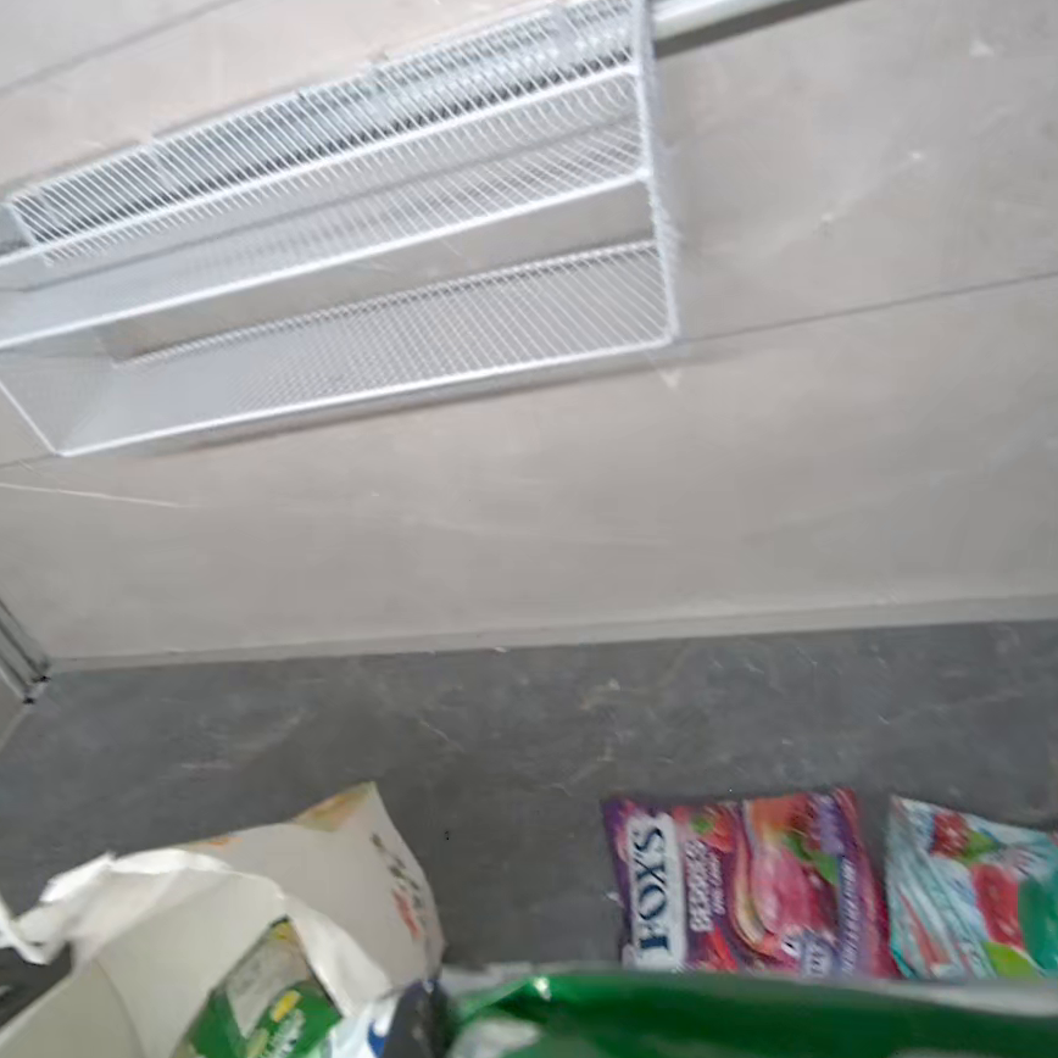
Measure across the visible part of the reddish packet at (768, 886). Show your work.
True size ≈ 14.6 cm
Edges: (620, 893), (877, 882)
Size in the image = √((877 − 620)² + (893 − 882)²) = 257 px
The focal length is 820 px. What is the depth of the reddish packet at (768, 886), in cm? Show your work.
Depth = focal length × true size / size in the image = 820 × 14.6 / 257 = 46.6 cm
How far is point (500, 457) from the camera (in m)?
0.635
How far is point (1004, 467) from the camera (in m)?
0.549
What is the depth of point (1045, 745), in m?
0.509
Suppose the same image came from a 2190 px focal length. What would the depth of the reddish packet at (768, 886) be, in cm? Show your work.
Depth = focal length × true size / size in the image = 2190 × 14.6 / 257 = 124.4 cm
